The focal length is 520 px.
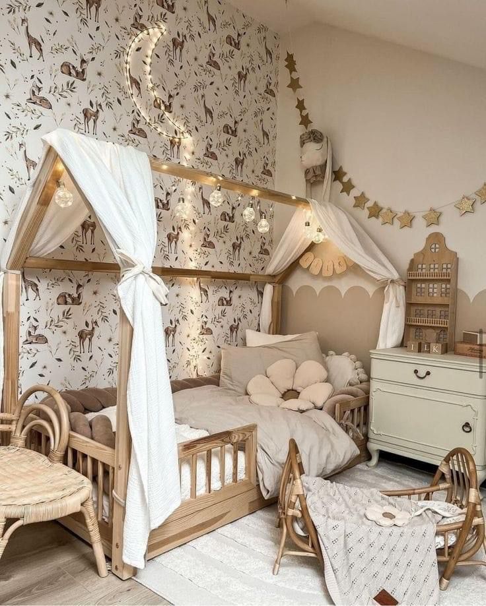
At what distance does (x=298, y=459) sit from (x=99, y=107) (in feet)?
8.90

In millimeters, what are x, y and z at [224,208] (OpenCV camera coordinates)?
(-161, -845, 4586)

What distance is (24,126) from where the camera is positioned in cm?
323

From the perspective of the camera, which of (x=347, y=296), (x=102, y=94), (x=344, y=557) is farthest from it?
(x=347, y=296)

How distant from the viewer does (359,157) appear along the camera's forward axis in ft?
14.4

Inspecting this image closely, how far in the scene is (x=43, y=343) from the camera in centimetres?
339

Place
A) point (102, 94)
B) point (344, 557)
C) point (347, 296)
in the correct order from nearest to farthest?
point (344, 557) → point (102, 94) → point (347, 296)

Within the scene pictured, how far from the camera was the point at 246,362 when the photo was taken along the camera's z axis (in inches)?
162

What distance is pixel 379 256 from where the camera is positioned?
4059 millimetres

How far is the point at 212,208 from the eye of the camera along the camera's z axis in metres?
4.48

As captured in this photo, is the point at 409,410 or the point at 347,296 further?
the point at 347,296

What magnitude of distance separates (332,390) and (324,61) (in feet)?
9.68

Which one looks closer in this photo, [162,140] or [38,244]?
[38,244]

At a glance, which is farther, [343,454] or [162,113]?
[162,113]

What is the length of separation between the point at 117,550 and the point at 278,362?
2.05m

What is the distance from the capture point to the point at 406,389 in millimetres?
3545

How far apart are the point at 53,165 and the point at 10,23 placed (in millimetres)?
1364

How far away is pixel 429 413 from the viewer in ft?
11.3

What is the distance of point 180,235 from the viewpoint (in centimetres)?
421

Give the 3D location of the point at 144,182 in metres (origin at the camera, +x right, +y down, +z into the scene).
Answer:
(-0.46, -0.57, 2.42)

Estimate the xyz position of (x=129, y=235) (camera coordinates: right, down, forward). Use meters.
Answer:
(-0.51, -0.30, 2.32)

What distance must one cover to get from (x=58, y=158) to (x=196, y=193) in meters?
1.98

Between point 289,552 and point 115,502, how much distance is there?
0.82 metres
